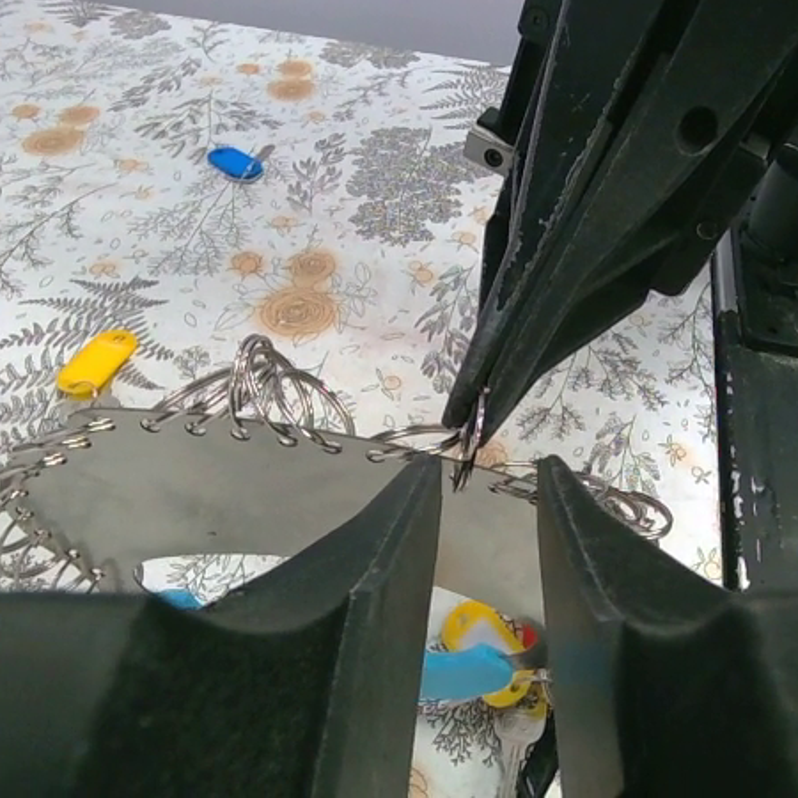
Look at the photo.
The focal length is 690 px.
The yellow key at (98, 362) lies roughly 277 mm from the fingertips.
